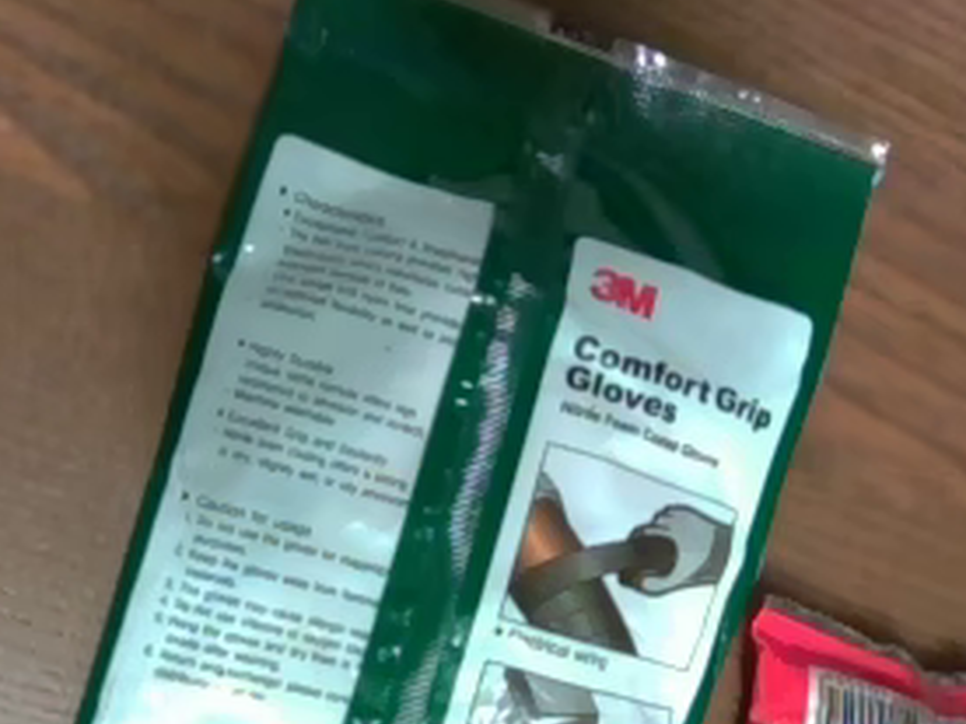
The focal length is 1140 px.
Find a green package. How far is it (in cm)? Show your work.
Pixel: (530, 257)
Edge pixels: (151, 489), (722, 654)
Apparent span = √((722 − 151)² + (654 − 489)²) = 594 px
Real span ≈ 13.0 cm
Depth = focal length × real span ÷ apparent span = 1140 × 13.0 ÷ 594 = 24.9 cm
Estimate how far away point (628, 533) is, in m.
0.247
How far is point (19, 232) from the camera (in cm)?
24.1
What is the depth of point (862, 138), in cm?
26.8
